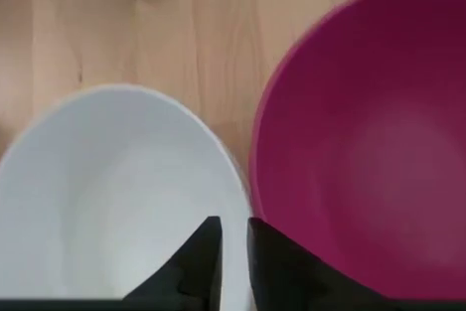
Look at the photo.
Point to a magenta bowl.

(389, 149)

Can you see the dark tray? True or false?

false

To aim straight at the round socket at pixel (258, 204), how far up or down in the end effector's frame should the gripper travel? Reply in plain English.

I can't tell, because I don't see any round socket.

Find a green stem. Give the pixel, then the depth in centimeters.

I can't find the green stem in this picture.

